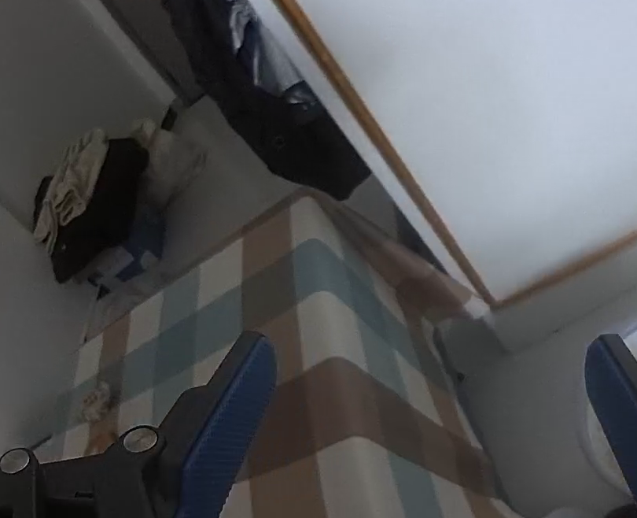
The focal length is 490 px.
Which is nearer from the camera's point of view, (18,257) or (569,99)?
(569,99)

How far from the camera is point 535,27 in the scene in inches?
13.84

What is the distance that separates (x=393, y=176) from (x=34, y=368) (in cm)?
134.4

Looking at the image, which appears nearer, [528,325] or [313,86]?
[313,86]

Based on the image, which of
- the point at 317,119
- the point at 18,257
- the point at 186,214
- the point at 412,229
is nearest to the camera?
the point at 412,229

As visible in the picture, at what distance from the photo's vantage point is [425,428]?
37.7 centimetres

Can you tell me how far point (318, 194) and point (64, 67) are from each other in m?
2.093

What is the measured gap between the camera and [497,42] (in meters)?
0.363

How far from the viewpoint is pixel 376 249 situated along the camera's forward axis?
0.531m

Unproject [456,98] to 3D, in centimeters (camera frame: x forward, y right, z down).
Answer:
(40.4, 12.0, -14.3)

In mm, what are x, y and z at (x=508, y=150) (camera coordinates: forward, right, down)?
(445, 186, -107)

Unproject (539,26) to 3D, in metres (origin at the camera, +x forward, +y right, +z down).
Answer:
(0.350, 0.184, -0.201)

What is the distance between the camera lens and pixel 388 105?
0.409 m

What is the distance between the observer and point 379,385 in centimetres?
35.3

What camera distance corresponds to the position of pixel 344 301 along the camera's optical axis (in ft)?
1.292

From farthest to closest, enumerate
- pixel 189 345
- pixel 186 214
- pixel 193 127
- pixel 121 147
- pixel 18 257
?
pixel 193 127
pixel 186 214
pixel 121 147
pixel 18 257
pixel 189 345

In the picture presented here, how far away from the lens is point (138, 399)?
0.464m

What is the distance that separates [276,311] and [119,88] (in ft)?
7.782

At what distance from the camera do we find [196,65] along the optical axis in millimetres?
571

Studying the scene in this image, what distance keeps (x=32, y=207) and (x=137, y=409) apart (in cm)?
145.3

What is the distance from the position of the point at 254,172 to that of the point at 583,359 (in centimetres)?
124.6

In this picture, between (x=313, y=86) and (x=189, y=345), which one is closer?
(x=313, y=86)

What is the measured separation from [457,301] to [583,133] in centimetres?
24.5
